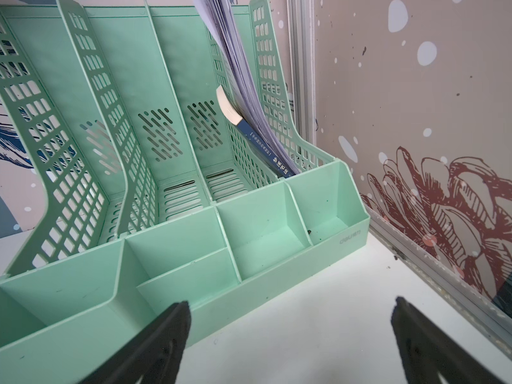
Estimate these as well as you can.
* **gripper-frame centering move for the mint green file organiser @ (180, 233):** left 0.109 m, down 0.043 m
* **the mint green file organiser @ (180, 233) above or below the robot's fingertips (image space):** above
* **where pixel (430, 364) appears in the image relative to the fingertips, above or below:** below
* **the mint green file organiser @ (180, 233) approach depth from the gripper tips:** 0.110 m
